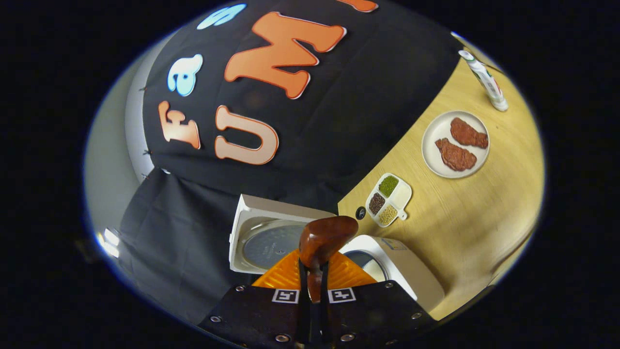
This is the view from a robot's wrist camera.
Input: In this picture, how far from the camera is pixel (415, 214)?
(A) 0.16 m
(B) 0.34 m
Output: (B) 0.34 m
Input: Is pixel (341, 263) farther from the camera than pixel (270, 185), or is it the other way around?
(A) pixel (270, 185)
(B) pixel (341, 263)
Output: (A) pixel (270, 185)
Input: Report the depth value at pixel (234, 127).
(A) 0.16 m
(B) 0.53 m
(C) 0.09 m
(D) 0.30 m
Output: (B) 0.53 m
Input: Camera-to-pixel (361, 89) range?
(A) 0.41 m
(B) 0.25 m
Output: (A) 0.41 m
Input: please estimate depth for pixel (236, 171)
(A) 2.94 m
(B) 1.83 m
(C) 1.15 m
(D) 0.72 m
Output: (D) 0.72 m
